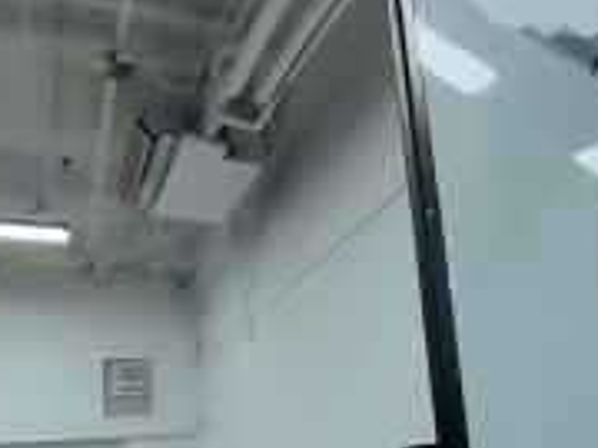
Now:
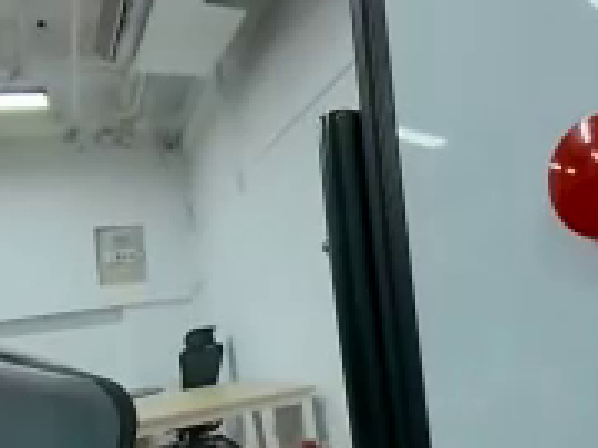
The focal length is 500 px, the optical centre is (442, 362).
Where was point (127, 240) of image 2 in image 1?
[135, 373]
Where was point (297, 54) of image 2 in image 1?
[308, 213]
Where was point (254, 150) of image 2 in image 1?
[264, 298]
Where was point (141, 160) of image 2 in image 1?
[153, 297]
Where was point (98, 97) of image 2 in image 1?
[116, 236]
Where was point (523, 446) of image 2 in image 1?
out of view
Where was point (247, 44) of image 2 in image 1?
[261, 198]
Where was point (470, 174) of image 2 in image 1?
out of view
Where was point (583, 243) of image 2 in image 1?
out of view
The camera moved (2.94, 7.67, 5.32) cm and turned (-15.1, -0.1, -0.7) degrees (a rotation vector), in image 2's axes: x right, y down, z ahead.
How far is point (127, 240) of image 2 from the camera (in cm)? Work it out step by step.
Same point in image 1: (135, 373)
Lens distortion: too large to triangulate
Depth ≈ 407.8 cm
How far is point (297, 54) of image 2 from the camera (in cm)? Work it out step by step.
Same point in image 1: (308, 213)
Lens distortion: too large to triangulate
Depth ≈ 230.8 cm
